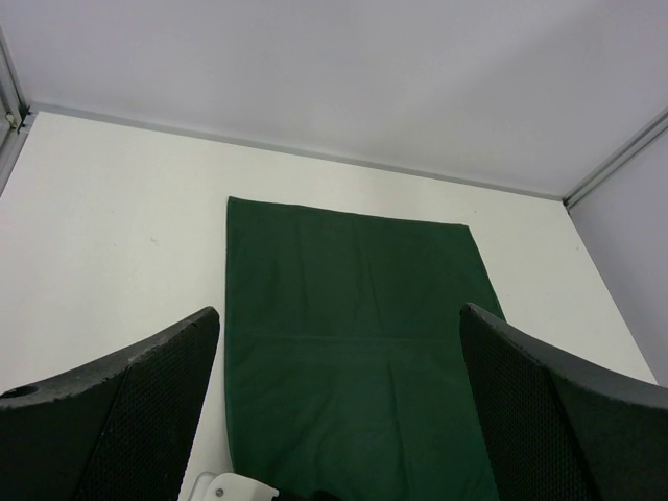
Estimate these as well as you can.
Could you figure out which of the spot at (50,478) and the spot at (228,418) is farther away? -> spot at (228,418)
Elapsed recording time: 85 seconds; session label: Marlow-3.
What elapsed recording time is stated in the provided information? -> 85 seconds.
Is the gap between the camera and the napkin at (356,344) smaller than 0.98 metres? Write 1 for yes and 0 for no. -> 1
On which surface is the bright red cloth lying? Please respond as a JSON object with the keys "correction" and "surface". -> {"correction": "The cloth is dark green, not bright red.", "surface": "a white, flat surface"}
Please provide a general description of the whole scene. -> A dark green cloth with fold creases lies spread on a white, flat surface enclosed by pale panels. Two black, textured gripper fingers extend into view from the lower left and lower right. A white part is partly visible at the bottom edge between them.
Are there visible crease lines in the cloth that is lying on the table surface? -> Yes, creases are visible.
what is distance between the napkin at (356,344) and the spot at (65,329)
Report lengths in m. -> 0.372
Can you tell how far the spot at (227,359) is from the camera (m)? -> 0.527
